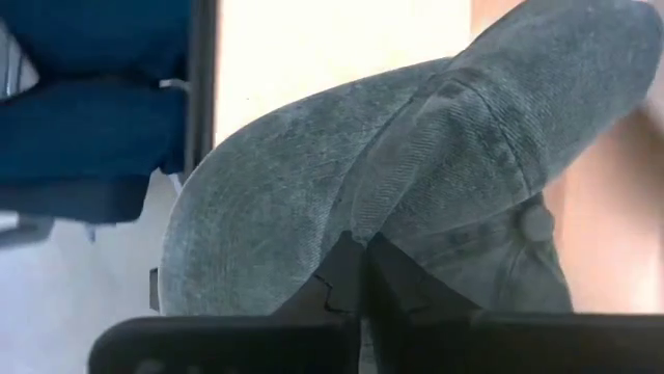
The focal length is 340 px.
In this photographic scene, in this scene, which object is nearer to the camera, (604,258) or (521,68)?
(521,68)

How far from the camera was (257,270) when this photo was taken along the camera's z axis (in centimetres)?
12.2

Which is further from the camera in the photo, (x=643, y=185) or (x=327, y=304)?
(x=643, y=185)

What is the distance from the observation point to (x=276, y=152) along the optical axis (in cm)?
12.2

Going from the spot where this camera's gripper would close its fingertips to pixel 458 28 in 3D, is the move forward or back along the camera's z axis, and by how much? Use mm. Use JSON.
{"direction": "forward", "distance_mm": 69}

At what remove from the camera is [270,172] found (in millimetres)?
121

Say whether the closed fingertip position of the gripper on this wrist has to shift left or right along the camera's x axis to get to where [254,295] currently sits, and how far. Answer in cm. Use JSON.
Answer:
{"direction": "left", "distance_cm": 3.8}

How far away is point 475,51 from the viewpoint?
0.347 ft

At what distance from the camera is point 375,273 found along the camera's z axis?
81mm

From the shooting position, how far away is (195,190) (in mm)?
127

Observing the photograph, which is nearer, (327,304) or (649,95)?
(327,304)

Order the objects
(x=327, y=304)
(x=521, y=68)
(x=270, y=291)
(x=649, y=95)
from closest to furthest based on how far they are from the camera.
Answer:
1. (x=327, y=304)
2. (x=521, y=68)
3. (x=270, y=291)
4. (x=649, y=95)

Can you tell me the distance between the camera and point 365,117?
0.12 m

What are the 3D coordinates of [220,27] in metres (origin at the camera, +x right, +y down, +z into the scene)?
(-0.069, -0.102, 0.212)

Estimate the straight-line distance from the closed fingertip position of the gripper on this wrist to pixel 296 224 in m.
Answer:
0.03

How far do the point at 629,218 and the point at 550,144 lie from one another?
0.329 ft

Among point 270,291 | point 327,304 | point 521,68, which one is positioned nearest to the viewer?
point 327,304

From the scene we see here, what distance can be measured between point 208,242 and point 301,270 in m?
0.04

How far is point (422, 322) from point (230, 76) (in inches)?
7.71

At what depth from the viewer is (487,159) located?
0.333 feet

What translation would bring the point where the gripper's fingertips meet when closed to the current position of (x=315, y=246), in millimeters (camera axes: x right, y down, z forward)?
(-15, 1, 7)

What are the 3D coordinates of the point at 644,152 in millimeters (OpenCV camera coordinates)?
(150, -18, 159)

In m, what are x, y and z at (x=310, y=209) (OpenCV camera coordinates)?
(-0.007, 0.007, 0.117)

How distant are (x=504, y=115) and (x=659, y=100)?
121 millimetres

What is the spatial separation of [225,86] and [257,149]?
0.11 metres

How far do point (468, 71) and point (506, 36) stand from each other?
0.02m

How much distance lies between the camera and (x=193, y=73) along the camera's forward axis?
21.5cm
